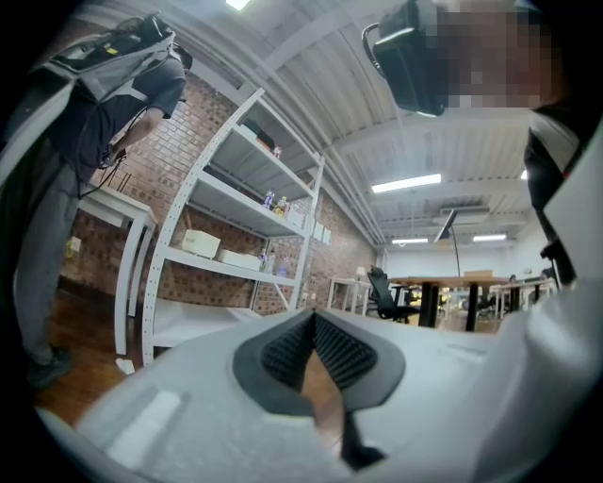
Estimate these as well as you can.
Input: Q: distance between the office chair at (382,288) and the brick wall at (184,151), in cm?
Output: 266.4 centimeters
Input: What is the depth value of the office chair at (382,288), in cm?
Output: I'd estimate 172.6 centimeters.
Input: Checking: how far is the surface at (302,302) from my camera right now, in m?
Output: Around 1.951 meters.
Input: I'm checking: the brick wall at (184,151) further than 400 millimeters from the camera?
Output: yes
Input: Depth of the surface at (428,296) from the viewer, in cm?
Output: Estimated at 73.5 centimeters.
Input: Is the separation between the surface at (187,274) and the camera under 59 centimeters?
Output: no
